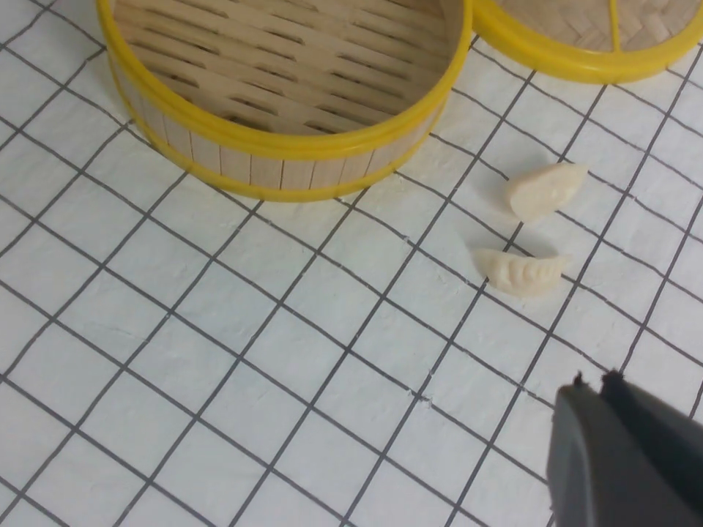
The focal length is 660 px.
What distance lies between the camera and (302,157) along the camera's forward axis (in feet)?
1.221

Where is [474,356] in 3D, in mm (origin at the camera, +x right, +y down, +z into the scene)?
(74, 56, 401)

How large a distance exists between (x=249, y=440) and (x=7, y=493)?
0.402 feet

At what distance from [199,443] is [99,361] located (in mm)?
72

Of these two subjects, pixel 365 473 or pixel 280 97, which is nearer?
pixel 365 473

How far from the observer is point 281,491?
1.158 feet

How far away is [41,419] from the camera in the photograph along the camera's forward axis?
1.134ft

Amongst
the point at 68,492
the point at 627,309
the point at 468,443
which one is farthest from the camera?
the point at 627,309

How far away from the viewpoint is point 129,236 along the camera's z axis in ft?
1.281

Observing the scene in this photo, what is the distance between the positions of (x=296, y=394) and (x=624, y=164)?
0.282 meters

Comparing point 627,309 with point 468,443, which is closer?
point 468,443

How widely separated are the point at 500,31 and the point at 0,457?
417 millimetres

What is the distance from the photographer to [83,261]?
380 millimetres

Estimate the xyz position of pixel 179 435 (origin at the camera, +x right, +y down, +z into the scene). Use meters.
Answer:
(-0.092, 0.092, 0.354)

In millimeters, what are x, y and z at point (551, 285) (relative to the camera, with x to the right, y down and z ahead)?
(126, 14, 421)

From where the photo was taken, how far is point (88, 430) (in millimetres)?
348

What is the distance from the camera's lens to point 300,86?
420 mm

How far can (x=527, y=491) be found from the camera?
0.374 m

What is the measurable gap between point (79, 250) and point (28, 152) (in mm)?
71

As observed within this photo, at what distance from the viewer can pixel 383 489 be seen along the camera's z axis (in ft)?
1.188

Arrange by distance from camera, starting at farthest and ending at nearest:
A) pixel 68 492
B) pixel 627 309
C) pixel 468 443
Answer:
pixel 627 309
pixel 468 443
pixel 68 492

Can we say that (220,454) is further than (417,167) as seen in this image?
No

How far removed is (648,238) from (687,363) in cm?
8.5
